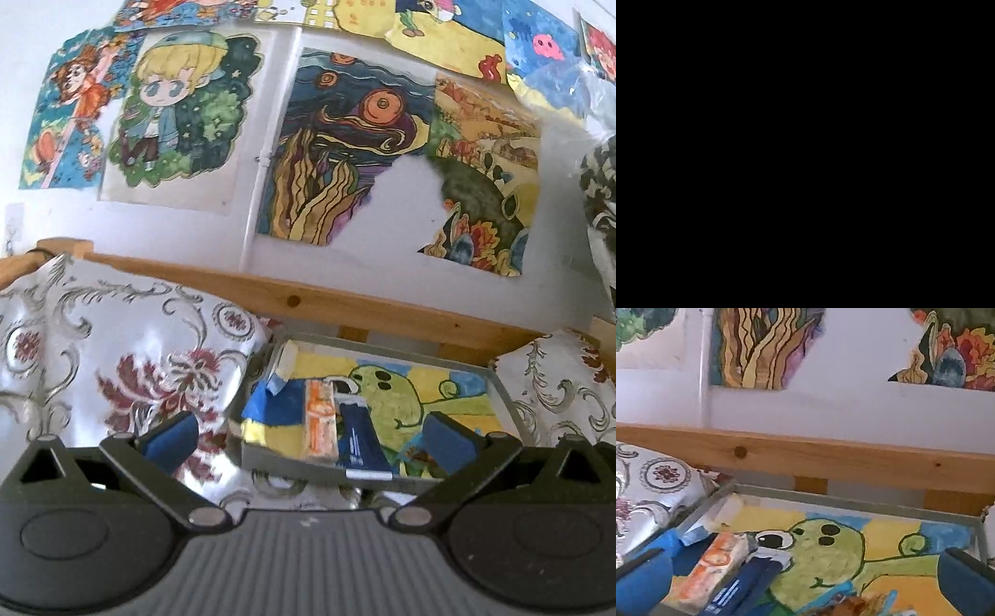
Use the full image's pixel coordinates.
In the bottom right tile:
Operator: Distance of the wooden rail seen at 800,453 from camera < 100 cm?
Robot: yes
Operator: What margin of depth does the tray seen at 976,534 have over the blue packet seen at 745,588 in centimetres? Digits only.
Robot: 8.1
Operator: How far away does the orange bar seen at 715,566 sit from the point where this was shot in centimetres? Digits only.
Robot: 41.6
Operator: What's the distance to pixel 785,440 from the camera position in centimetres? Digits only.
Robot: 58.5
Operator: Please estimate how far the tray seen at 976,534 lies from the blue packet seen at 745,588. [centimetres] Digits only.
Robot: 28.2
